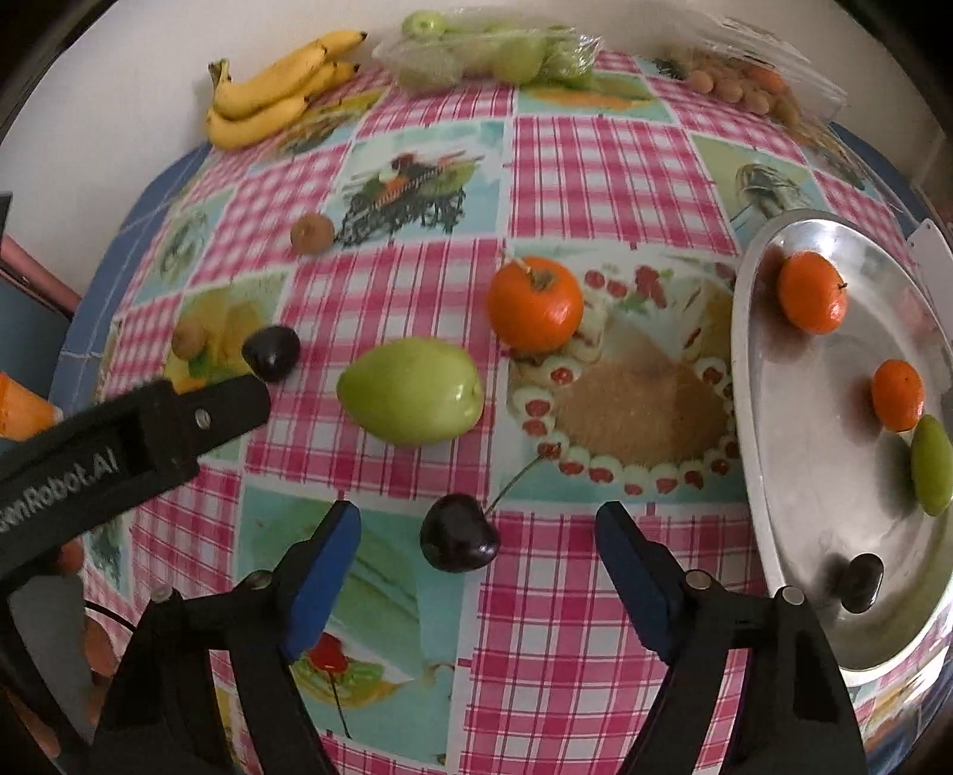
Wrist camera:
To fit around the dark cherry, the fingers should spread 2.6 centimetres.
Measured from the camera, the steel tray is 10.4 centimetres away.
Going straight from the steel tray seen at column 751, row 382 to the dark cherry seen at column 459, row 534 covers 11.6 centimetres.
